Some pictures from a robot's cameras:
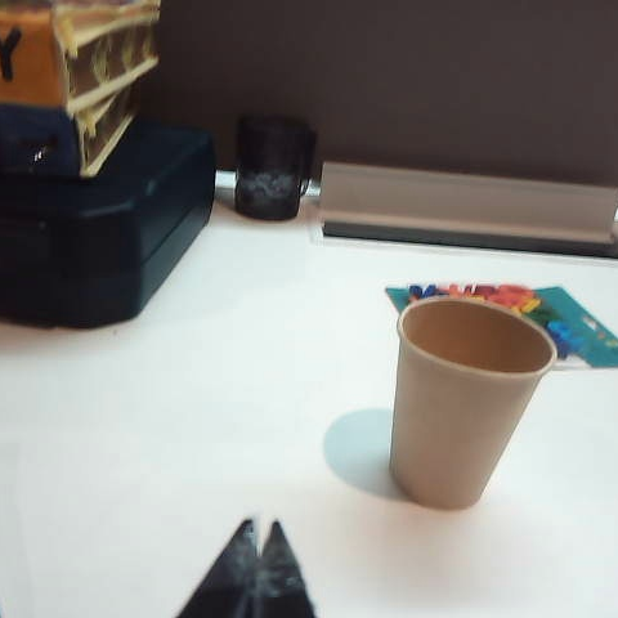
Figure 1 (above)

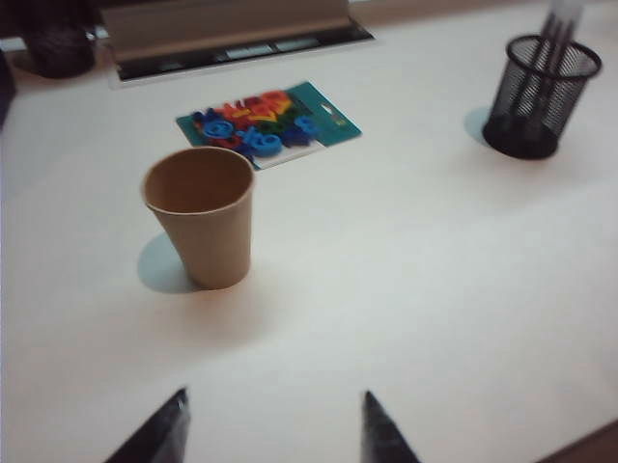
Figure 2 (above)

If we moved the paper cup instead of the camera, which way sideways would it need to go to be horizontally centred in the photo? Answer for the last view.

right

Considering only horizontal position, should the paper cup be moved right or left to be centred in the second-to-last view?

left

